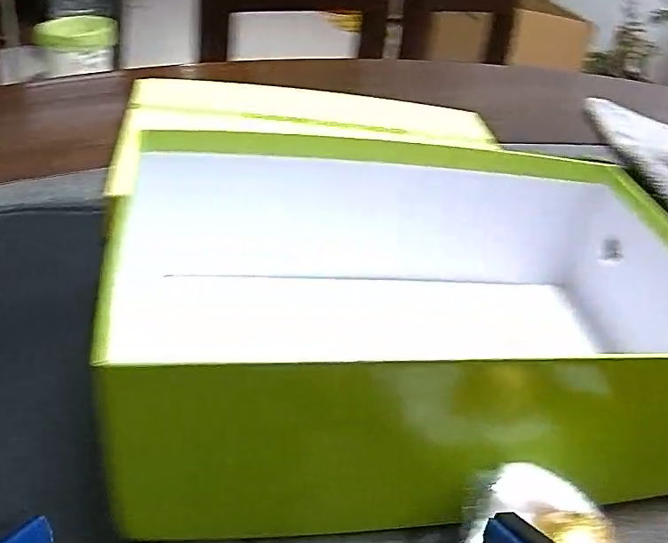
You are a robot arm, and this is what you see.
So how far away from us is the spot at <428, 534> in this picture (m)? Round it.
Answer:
about 0.25 m
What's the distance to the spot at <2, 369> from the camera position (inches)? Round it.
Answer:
about 11 in
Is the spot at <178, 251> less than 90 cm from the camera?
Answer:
yes
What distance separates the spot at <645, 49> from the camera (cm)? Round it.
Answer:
about 254 cm
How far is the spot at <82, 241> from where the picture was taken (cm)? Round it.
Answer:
about 38 cm
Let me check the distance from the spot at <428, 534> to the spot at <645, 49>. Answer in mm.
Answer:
about 2853 mm
